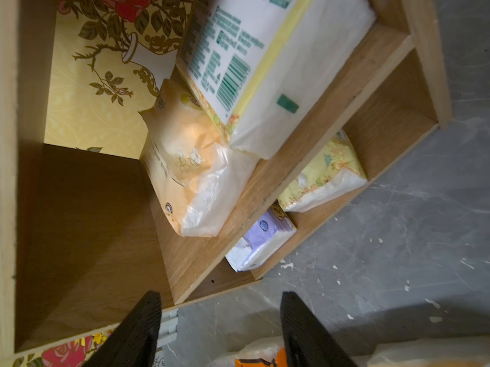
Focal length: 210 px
[INFO] the lavender pack at pixel (x=263, y=241) left-right offset from the jaws: Right by 6.1 cm.
[INFO] the cream tissue pack at pixel (x=187, y=165) horizontal offset from tool tip: Left by 2.4 cm.
[INFO] remaining TCP advance to the cream tissue pack at pixel (x=187, y=165): 8.8 cm.
[INFO] depth of the lavender pack at pixel (x=263, y=241): 28.1 cm.
